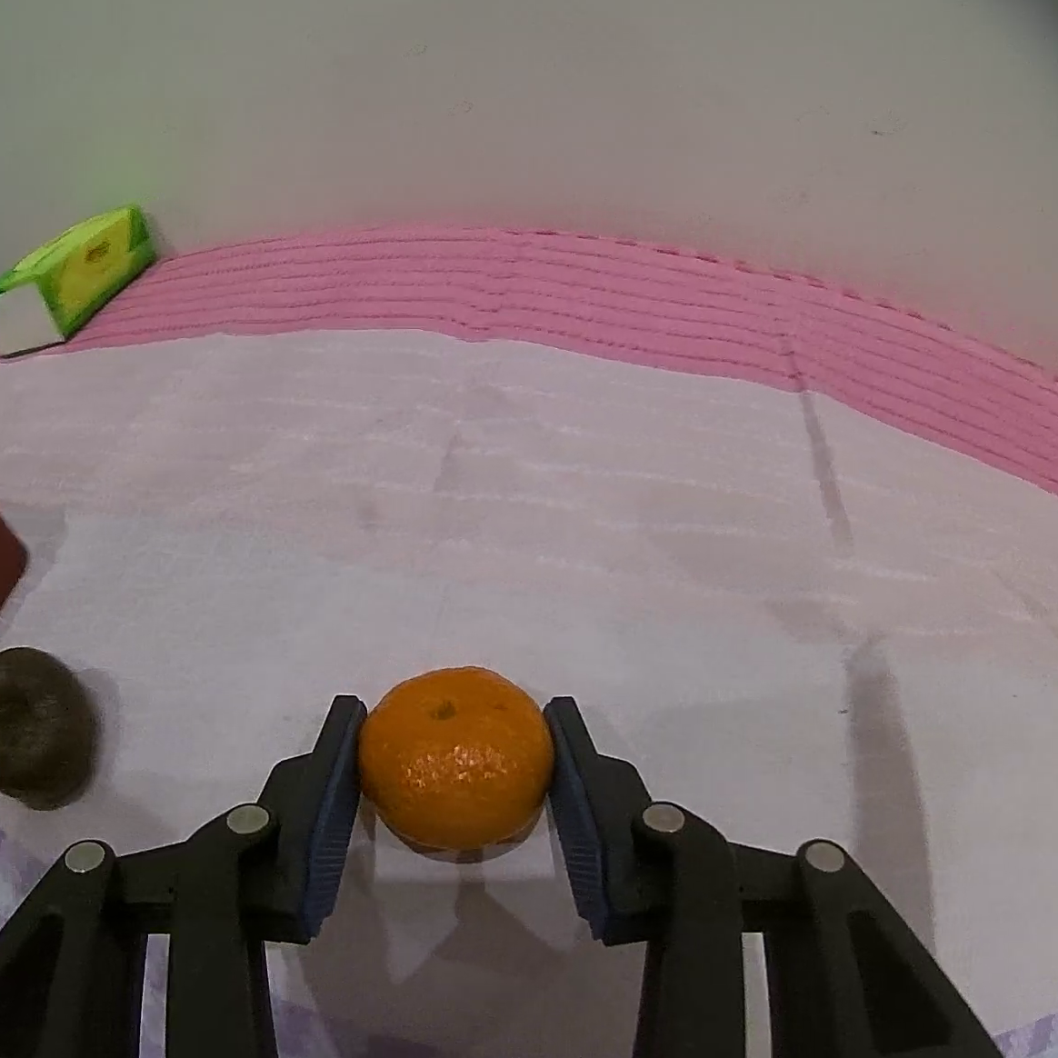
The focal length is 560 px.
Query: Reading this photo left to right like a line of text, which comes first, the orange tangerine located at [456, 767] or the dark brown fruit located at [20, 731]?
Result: The dark brown fruit.
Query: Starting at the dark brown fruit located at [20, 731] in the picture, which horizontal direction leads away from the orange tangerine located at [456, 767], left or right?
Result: Left.
